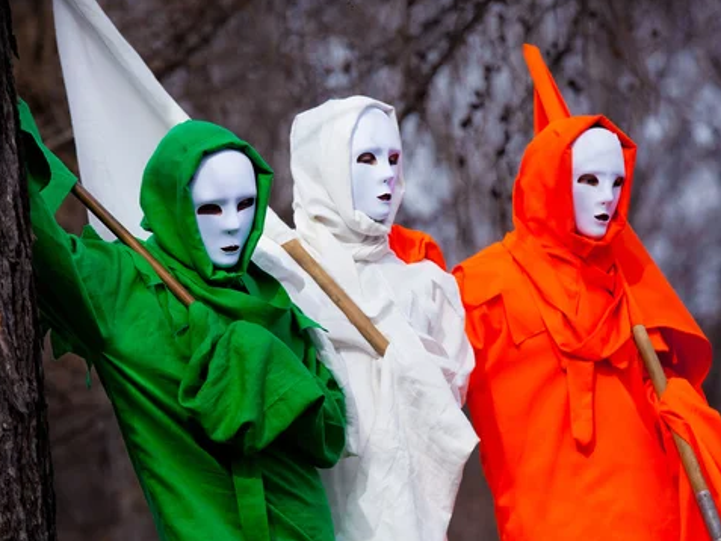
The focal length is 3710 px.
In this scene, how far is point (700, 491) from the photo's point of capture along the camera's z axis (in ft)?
39.0

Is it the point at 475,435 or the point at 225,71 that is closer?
the point at 475,435

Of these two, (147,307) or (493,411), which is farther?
(493,411)

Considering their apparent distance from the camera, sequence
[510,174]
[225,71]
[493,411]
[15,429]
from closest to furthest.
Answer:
[15,429] < [493,411] < [510,174] < [225,71]

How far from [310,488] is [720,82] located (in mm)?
5991

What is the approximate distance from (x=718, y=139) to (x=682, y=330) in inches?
146

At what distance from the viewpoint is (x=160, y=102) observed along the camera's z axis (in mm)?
11570

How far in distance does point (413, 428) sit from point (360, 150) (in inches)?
44.0

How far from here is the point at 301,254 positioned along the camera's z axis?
452 inches

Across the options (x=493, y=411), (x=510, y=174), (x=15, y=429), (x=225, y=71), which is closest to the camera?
(x=15, y=429)

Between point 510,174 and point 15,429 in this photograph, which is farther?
point 510,174

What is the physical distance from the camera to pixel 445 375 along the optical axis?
11631 mm

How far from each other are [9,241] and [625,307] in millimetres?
4651

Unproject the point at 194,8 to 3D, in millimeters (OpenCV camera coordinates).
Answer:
(-804, -1268, 17926)

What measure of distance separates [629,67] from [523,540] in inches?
139

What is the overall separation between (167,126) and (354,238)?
713 millimetres

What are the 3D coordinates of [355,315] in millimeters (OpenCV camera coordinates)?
(-14, 135, 11248)

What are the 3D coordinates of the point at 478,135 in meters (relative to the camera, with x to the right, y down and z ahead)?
(0.50, -0.58, 15.87)

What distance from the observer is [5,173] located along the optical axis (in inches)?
334

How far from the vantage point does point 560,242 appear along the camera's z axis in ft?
41.9

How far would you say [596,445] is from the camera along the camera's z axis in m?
12.3

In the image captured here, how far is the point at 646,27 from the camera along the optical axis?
1576 centimetres

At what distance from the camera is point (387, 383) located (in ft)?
36.4
